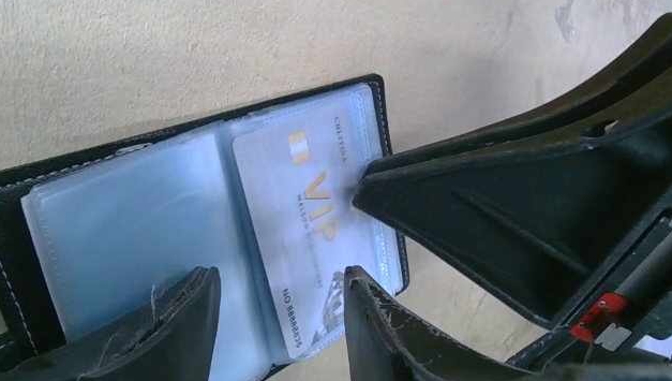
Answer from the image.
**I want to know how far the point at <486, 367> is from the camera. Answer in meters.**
Maybe 0.070 meters.

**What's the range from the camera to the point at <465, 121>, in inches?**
About 10.3 inches from the camera.

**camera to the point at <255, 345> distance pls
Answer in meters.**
Depth: 0.161 meters.

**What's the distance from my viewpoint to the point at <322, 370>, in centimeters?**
The depth is 20.5 centimeters.

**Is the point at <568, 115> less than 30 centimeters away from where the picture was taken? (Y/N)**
Y

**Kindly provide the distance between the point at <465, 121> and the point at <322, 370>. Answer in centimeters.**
Best guess: 15.3 centimeters.

